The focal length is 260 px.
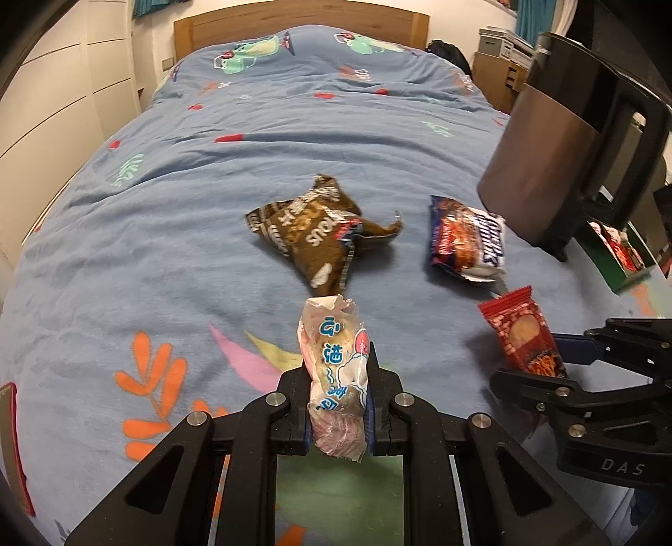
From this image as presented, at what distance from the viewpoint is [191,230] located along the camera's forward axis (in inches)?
7.32

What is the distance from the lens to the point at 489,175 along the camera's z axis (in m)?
0.252

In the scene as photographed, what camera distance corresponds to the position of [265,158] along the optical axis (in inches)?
10.15

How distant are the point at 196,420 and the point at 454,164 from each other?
366 millimetres

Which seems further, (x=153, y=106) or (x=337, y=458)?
(x=153, y=106)

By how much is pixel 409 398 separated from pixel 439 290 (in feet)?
0.354

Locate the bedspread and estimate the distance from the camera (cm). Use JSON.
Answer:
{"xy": [167, 234], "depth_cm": 18.2}

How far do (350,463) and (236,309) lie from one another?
0.359ft

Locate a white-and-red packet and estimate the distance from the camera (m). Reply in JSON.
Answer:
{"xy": [464, 239], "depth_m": 0.161}

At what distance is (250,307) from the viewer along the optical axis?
15.0 centimetres

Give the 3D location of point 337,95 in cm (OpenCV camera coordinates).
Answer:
(0.0, -41.7, 46.2)

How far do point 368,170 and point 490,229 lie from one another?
0.138 metres

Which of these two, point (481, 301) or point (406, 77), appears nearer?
point (481, 301)

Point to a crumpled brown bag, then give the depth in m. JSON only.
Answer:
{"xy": [311, 234], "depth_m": 0.151}

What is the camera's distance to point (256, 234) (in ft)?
0.614

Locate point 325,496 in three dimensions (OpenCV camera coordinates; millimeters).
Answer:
(-6, 104, 95)

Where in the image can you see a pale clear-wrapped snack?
[336,370]

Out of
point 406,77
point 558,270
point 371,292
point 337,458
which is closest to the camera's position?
point 337,458

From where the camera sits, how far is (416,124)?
0.374 meters

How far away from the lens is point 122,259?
16.7 centimetres

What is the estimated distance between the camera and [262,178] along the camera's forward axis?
23.3cm
